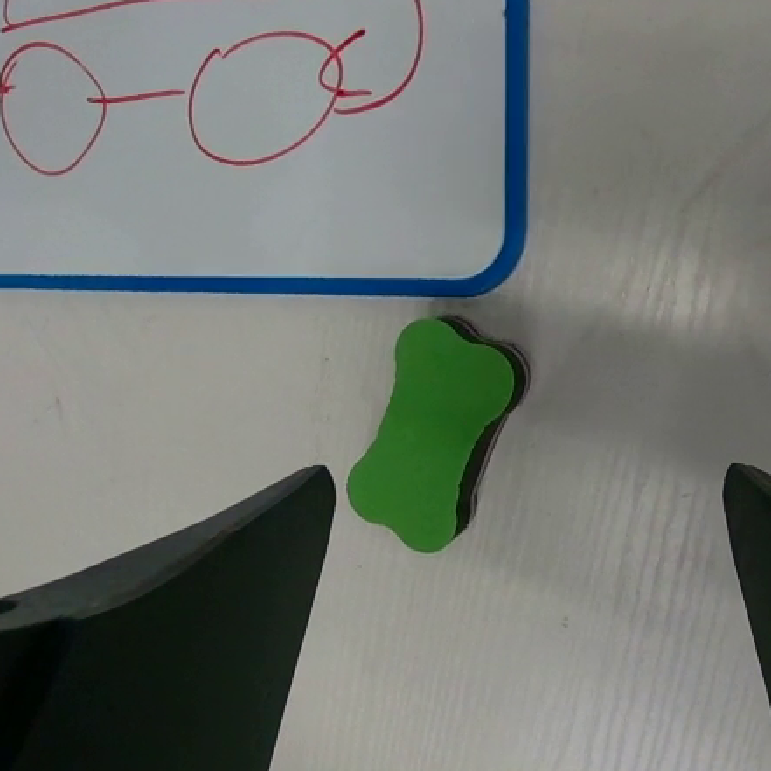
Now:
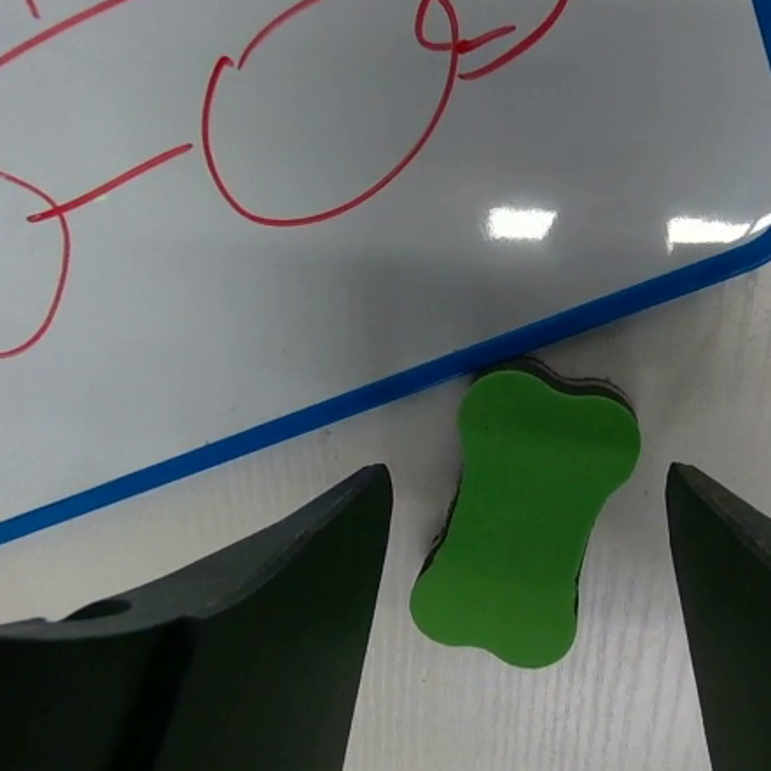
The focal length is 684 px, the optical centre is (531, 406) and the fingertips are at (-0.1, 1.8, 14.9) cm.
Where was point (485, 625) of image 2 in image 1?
[393, 511]
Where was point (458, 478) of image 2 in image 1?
[391, 394]
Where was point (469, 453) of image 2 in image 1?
[399, 376]
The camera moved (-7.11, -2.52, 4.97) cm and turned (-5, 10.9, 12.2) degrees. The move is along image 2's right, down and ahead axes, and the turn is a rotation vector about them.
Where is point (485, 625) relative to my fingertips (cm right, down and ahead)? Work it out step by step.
Match in image 1: (393, 511)
Lens distortion: small
With the camera's turn undone = (393, 511) rotated by (5, -10.9, -12.2) degrees = (275, 497)
Shift in x = 275 − 485 = -210 px
Pixels from centre = 275 − 531 = -256 px
Depth = (focal length × move right − pixels from centre × move ahead) ÷ shift = (684 × (-7.11) − (-256) × 4.97) ÷ (-210) = (-4863.24 − (-1272.32)) ÷ (-210) = -3590.92 ÷ (-210) = 17.1 cm
Right of the camera = (x − centre x) × depth ÷ focal length = (485 − 531) × 17.1 ÷ 684 = -1.2 cm
Down from the camera = (y − centre y) × depth ÷ focal length = (625 − 406) × 17.1 ÷ 684 = 5.5 cm
From the fingertips = (right, down, depth) − fingertips = (-1.2, 5.5, 17.1) − (-0.1, 1.8, 14.9) = (-1.1, 3.7, 2.2) cm
Between the fingers? no
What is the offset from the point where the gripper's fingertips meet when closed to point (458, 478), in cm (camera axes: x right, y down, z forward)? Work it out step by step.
Match in image 1: (391, 394)
Lens distortion: small
With the camera's turn undone = (391, 394) rotated by (5, -10.9, -12.2) degrees = (242, 378)
Shift in x = 242 − 458 = -216 px
Pixels from centre = 242 − 531 = -289 px
Depth = (focal length × move right − pixels from centre × move ahead) ÷ shift = (684 × (-7.11) − (-289) × 4.97) ÷ (-216) = (-4863.24 − (-1436.33)) ÷ (-216) = -3426.91 ÷ (-216) = 15.9 cm
Right of the camera = (x − centre x) × depth ÷ focal length = (458 − 531) × 15.9 ÷ 684 = -1.7 cm
Down from the camera = (y − centre y) × depth ÷ focal length = (478 − 406) × 15.9 ÷ 684 = 1.7 cm
From the fingertips = (right, down, depth) − fingertips = (-1.7, 1.7, 15.9) − (-0.1, 1.8, 14.9) = (-1.6, -0.1, 1.0) cm
Between the fingers? maybe
